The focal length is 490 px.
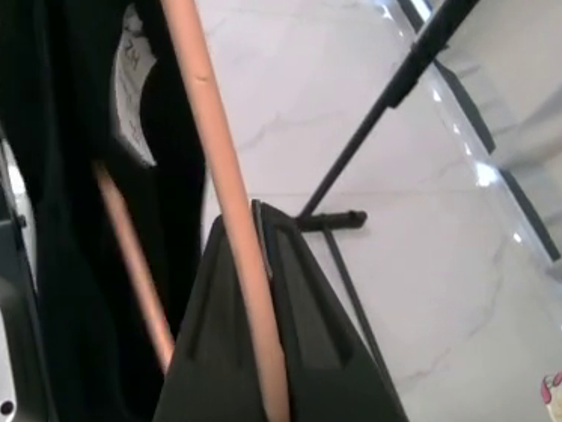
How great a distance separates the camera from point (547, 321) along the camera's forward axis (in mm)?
1442

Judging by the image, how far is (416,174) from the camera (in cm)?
160.8

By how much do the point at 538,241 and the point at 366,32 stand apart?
0.951 meters

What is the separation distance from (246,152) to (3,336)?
1.148 meters

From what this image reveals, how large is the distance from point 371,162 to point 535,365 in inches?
27.62

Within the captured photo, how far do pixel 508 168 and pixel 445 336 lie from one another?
67.3 cm

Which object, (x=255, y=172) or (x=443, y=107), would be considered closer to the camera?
(x=255, y=172)

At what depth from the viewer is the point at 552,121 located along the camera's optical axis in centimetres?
156.9

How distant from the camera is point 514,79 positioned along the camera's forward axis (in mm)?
1710

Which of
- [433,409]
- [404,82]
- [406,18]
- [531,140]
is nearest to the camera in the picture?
[404,82]

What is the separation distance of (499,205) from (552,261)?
22.0 cm

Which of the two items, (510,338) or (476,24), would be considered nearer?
(510,338)

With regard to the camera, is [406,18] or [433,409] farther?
[406,18]

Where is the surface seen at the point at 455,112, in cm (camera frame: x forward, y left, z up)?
(183.6, -60.2, 34.5)

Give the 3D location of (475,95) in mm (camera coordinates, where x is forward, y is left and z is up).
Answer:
(1832, -666, 400)

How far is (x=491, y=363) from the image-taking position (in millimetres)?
1299

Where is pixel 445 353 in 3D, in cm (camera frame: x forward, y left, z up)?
(126.8, -40.0, -35.4)

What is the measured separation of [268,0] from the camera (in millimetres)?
1848

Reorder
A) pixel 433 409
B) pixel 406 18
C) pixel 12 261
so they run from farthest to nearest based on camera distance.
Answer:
pixel 406 18
pixel 433 409
pixel 12 261

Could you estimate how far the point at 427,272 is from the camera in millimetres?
1396

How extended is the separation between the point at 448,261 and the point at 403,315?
253mm

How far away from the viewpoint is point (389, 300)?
1302 mm

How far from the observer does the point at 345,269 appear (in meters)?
1.306
